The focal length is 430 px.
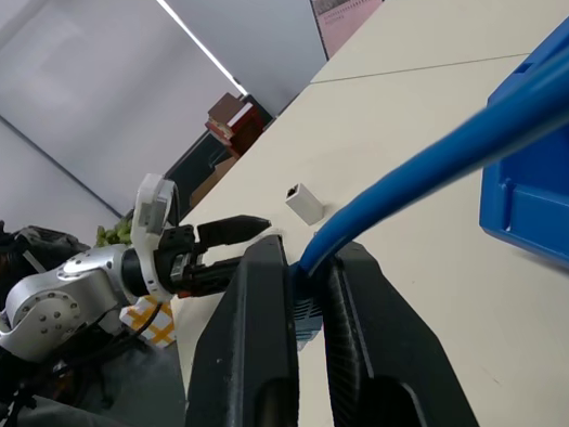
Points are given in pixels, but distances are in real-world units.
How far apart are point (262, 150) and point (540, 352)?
0.504m

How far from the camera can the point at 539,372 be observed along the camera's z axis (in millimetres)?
184

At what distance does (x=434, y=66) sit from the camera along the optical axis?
0.435 metres

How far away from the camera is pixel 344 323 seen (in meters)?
0.068

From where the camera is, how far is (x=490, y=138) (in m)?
0.052

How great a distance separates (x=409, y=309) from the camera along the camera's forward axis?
0.070m

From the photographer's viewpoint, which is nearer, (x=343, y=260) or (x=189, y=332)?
(x=343, y=260)

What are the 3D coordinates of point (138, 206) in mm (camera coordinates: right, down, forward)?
(-119, -6, 342)

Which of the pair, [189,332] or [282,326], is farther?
[189,332]

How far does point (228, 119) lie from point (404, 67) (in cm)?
108.6

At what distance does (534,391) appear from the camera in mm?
180

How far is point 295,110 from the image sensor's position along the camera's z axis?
67.0cm

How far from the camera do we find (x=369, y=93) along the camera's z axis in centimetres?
50.2

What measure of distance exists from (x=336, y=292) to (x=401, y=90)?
16.41 inches

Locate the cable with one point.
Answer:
[455, 149]

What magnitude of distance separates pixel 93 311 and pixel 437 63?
1.309 feet

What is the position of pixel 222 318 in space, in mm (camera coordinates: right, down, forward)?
(-10, 17, 69)

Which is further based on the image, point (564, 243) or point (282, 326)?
point (564, 243)
